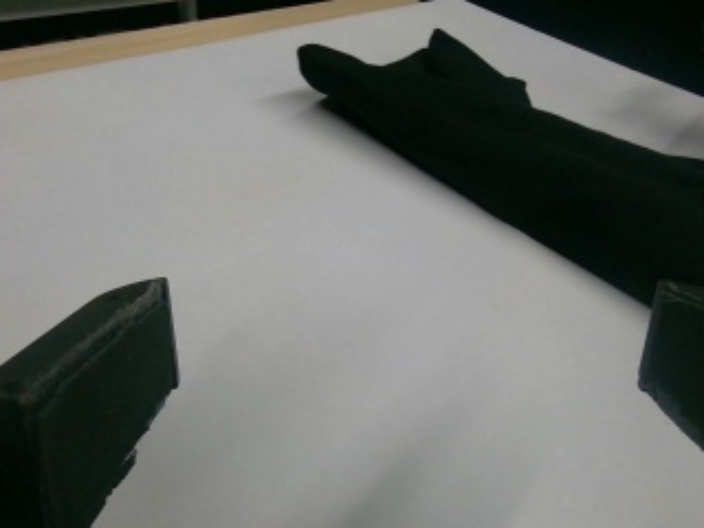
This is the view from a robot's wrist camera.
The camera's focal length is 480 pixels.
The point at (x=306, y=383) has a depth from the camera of 0.193 m.
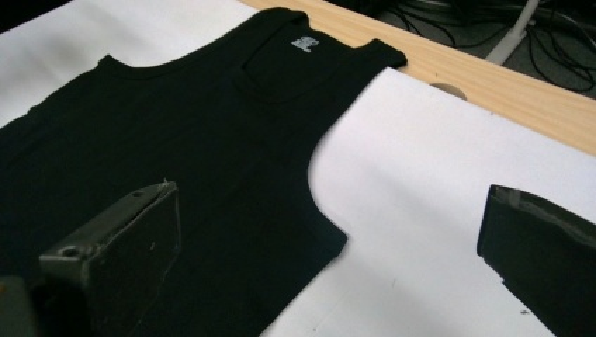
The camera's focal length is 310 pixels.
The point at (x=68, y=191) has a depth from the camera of 0.274 m.
